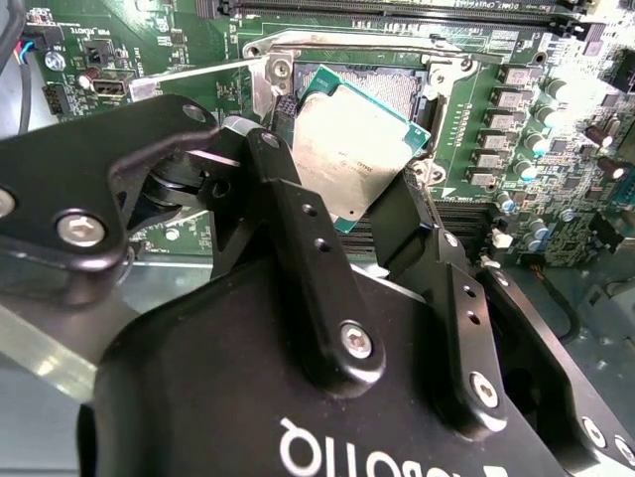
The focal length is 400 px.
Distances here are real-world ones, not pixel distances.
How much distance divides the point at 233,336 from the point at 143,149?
48mm

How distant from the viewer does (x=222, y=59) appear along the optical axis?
0.174m

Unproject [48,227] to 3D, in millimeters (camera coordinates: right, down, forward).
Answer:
(-42, -2, 62)

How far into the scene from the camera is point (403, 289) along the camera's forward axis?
0.098 metres

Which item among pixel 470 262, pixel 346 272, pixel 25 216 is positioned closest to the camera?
pixel 25 216

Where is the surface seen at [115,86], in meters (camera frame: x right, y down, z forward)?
(-0.086, -0.065, 0.168)

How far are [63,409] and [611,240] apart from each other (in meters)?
0.286

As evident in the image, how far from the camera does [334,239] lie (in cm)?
9.0

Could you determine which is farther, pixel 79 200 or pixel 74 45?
pixel 74 45

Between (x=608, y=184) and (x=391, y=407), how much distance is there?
0.217 metres

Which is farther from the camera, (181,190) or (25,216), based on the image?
(181,190)

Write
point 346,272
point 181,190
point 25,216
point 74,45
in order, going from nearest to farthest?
point 25,216, point 346,272, point 181,190, point 74,45

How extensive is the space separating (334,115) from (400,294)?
7.4 centimetres

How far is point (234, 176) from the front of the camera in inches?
4.55

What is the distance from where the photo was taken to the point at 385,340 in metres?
0.081

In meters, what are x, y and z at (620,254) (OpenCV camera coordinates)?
(0.174, 0.010, 0.222)

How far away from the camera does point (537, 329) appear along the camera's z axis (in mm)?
108

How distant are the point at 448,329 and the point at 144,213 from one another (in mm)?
88

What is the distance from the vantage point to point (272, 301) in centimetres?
7.7

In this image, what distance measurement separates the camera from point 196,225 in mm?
231

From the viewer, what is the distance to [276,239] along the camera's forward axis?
8.9 centimetres

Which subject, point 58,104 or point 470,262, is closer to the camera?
point 58,104

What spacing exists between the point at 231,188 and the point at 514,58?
0.143 meters
